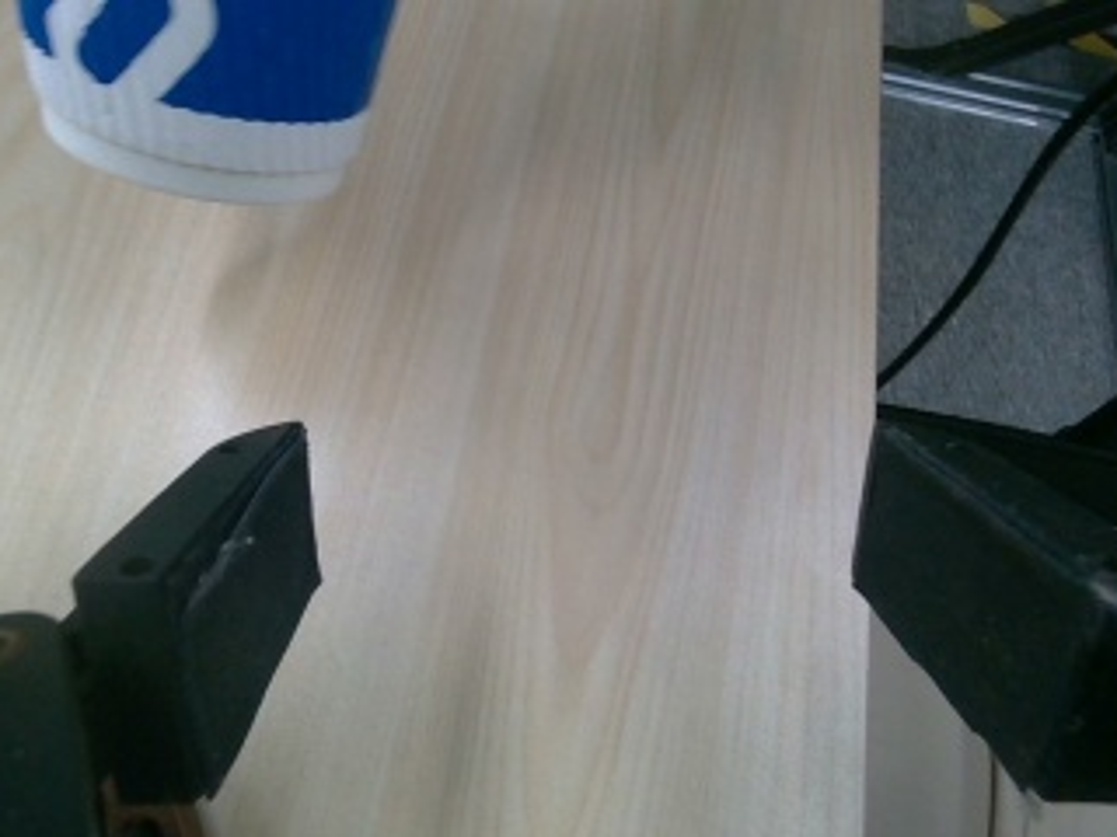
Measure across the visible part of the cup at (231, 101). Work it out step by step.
True span ≈ 5.7 cm
Edges: (40, 101), (368, 101)
Apparent span = 368 − 40 = 328 px
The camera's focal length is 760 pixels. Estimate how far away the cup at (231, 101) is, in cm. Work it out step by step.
Depth = focal length × true span / apparent span = 760 × 5.7 / 328 = 13.2 cm
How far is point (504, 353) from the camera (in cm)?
20.2
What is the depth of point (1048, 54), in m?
1.172
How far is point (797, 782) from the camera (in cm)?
17.2
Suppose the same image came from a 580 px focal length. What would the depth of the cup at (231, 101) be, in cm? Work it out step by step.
Depth = focal length × true span / apparent span = 580 × 5.7 / 328 = 10.1 cm
